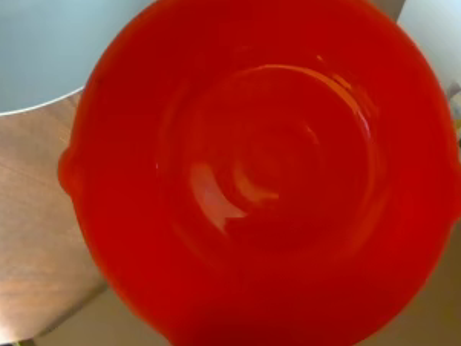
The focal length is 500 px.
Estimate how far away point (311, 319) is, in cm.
8.6
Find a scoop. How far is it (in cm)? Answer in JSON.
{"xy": [265, 181], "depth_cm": 9.4}
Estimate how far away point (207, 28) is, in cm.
8.6
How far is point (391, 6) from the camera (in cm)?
67.8
